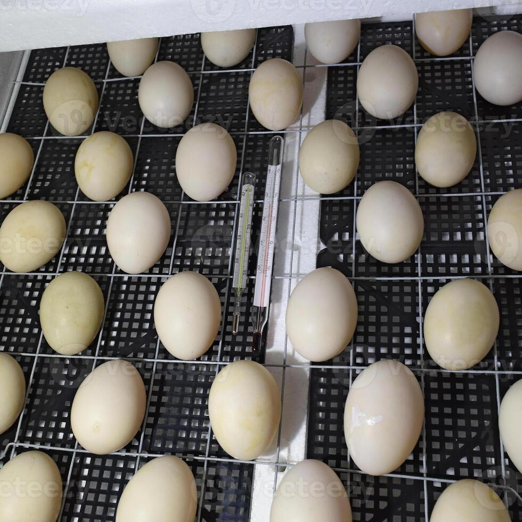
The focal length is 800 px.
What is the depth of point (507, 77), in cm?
52.8
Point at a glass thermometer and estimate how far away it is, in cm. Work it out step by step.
Position in the image: (266, 241)
Edges: (255, 351), (277, 136)
Size in pixels = √((277 - 255)² + (351 - 136)²) = 216 px
Real size ≈ 14.4 cm
Depth = focal length × real size / size in pixels = 800 × 14.4 / 216 = 53.3 cm
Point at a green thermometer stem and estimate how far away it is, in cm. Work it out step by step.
Position in the image: (243, 245)
Edges: (234, 332), (250, 172)
Size in pixels = √((250 - 234)² + (332 - 172)²) = 161 px
Real size ≈ 10.7 cm
Depth = focal length × real size / size in pixels = 800 × 10.7 / 161 = 53.2 cm
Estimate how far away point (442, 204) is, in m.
0.53
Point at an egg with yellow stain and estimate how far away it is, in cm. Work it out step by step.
Position in the image: (244, 408)
Edges: (243, 360), (245, 459)
Size in pixels = √((245 - 243)² + (459 - 360)²) = 99 px
Real size ≈ 5.8 cm
Depth = focal length × real size / size in pixels = 800 × 5.8 / 99 = 46.9 cm
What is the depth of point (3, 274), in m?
0.55
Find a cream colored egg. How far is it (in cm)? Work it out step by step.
Position in the image: (383, 416)
Edges: (374, 474), (392, 360)
Size in pixels = √((392 - 374)² + (474 - 360)²) = 115 px
Real size ≈ 6.5 cm
Depth = focal length × real size / size in pixels = 800 × 6.5 / 115 = 45.2 cm
